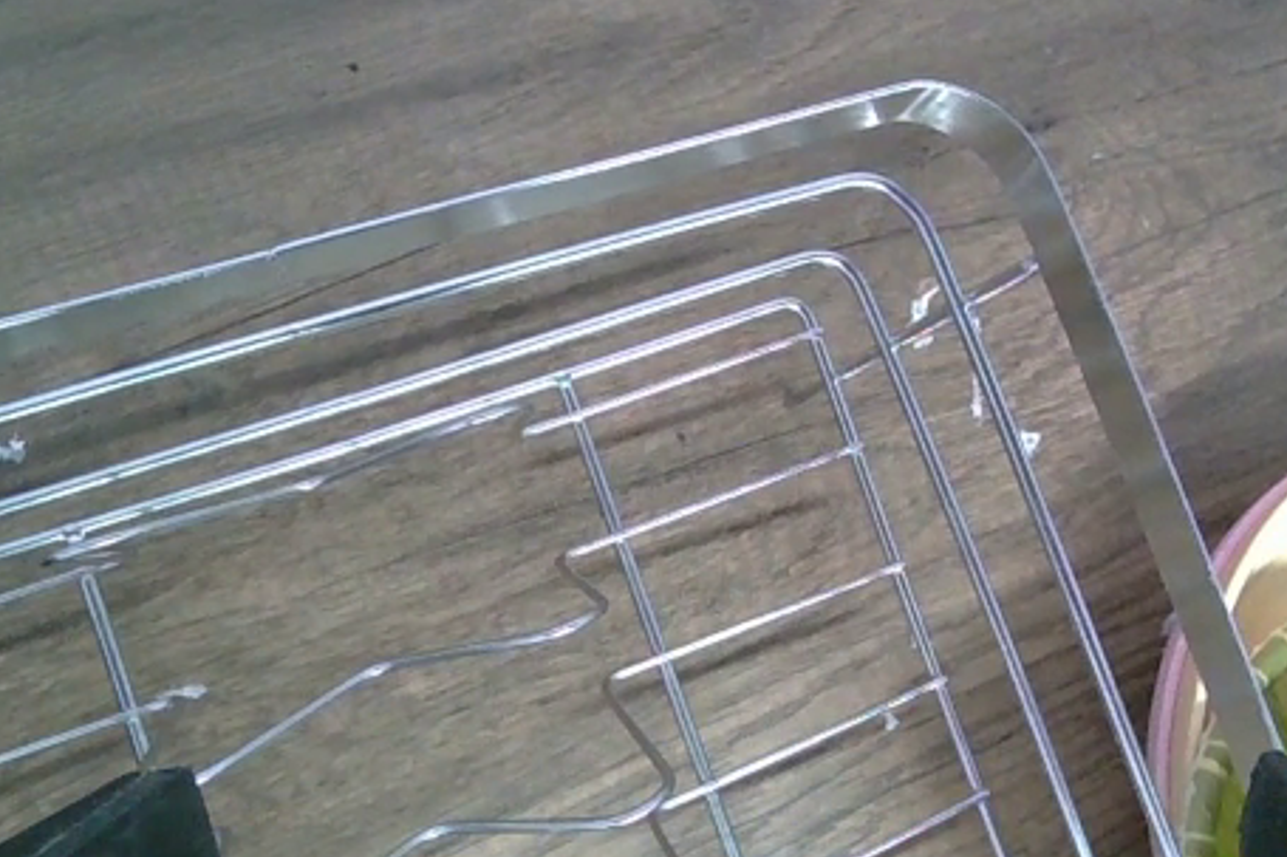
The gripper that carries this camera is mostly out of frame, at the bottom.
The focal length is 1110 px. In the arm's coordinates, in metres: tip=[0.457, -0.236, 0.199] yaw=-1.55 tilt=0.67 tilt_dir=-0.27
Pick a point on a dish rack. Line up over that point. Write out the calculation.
Dish rack: at (552, 544)
Going straight down, the gripper lands at: (559, 718)
Gap right in the picture ≈ -0.002 m
Gap up in the picture ≈ 0.043 m
Picture right, in the arm's axes = (cos(yaw), sin(yaw)) = (cos(-1.55), sin(-1.55)) = (0.021, -1.000)
Picture up, in the arm's axes = (-sin(yaw), cos(yaw)) = (1.000, 0.021)
Move = gap right × picture right + gap up × picture up = -0.002 × (0.021, -1.000) + 0.043 × (1.000, 0.021) = (0.043, 0.003) m
Goal = tip + move = (0.457, -0.236) + (0.043, 0.003) = (0.500, -0.233) m
Length of the move = √(0.043² + 0.003²) = 0.043 m
Lined up already (within 0.02 m)? 0.043 ≥ 0.02, so no
